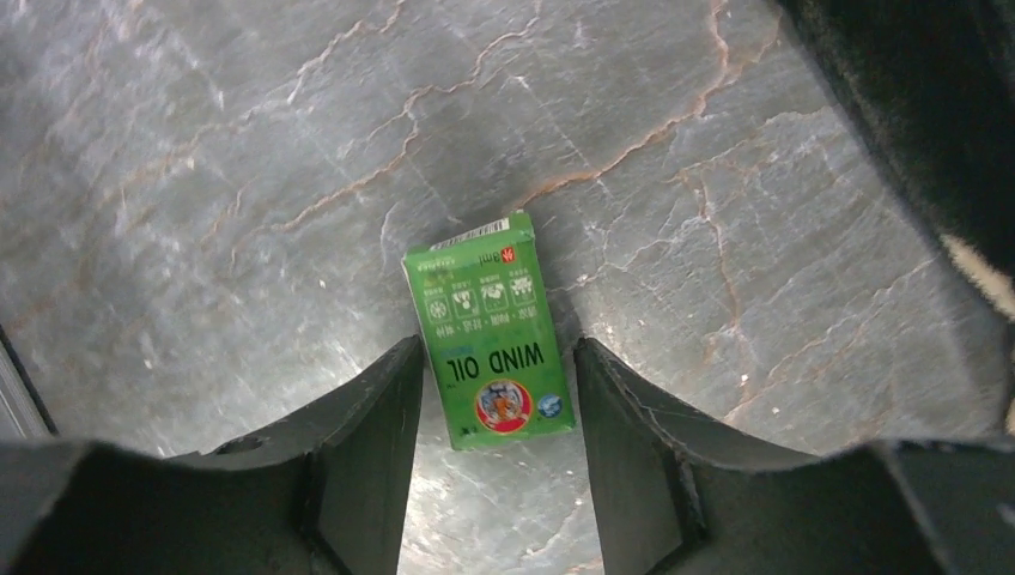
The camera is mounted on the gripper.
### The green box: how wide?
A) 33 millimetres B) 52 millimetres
A) 33 millimetres

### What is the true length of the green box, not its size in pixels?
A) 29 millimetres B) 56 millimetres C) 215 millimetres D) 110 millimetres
B) 56 millimetres

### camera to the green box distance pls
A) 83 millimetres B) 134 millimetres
B) 134 millimetres

